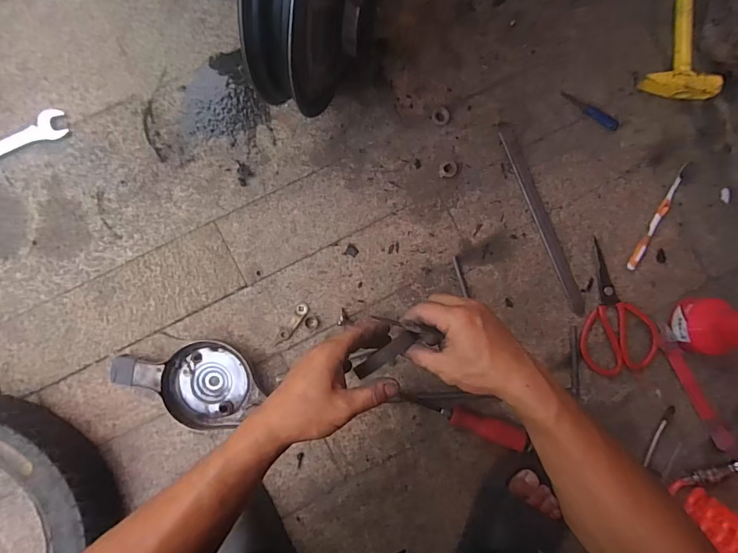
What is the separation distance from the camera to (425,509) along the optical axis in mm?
565

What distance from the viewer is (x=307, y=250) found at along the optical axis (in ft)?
1.91

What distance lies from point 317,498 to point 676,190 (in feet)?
2.15

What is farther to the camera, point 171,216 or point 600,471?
point 171,216

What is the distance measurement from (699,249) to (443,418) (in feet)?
1.42

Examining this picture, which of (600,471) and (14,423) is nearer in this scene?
(600,471)

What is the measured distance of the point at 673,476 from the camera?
1.810 feet

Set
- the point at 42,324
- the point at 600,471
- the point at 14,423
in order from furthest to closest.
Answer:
the point at 42,324 > the point at 14,423 > the point at 600,471

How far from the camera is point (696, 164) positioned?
1.800ft

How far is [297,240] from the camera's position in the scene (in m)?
0.58

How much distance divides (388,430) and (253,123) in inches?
18.00

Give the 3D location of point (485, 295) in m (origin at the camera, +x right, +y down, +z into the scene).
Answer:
(0.166, 0.026, 0.575)

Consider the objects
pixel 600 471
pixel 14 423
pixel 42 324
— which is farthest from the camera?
pixel 42 324

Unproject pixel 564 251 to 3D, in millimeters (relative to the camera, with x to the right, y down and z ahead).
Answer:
(279, -35, 570)

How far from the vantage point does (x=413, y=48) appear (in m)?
0.59

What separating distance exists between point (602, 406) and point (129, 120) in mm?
758

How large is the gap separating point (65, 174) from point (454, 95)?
536 millimetres

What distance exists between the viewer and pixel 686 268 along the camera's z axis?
0.56m

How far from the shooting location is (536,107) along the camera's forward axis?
0.57 metres

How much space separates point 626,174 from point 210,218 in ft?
1.91

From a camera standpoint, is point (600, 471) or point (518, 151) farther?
point (518, 151)

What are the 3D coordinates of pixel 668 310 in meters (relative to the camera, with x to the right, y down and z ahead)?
(0.428, 0.049, 0.560)

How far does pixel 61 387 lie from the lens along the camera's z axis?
57.9 cm
